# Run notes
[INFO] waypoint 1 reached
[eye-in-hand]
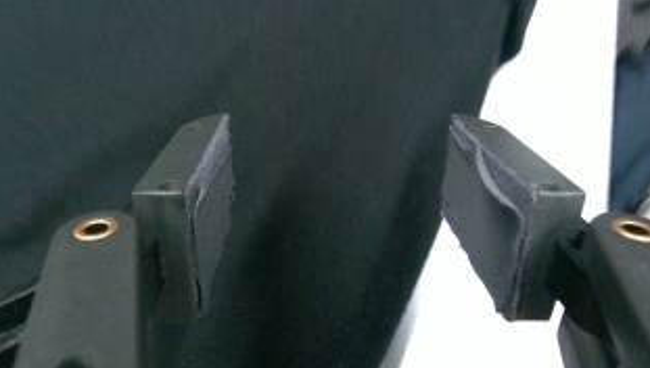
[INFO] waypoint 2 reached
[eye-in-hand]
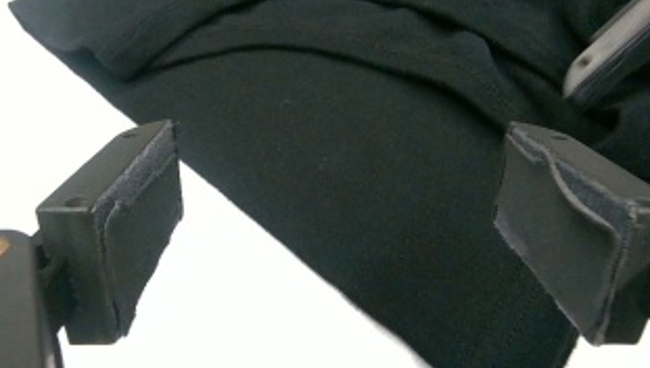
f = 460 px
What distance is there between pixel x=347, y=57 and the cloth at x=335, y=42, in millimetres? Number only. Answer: 11
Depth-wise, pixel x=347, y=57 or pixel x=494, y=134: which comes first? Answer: pixel x=494, y=134
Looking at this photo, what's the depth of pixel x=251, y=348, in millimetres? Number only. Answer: 134
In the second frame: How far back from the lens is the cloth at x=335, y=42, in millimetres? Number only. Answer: 207
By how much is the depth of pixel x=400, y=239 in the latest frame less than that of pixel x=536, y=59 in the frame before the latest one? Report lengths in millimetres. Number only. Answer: 23
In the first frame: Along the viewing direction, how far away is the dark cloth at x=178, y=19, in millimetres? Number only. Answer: 178
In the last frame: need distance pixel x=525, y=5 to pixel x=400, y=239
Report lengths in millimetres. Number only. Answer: 136
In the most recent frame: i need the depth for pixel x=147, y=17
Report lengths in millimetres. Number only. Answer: 219
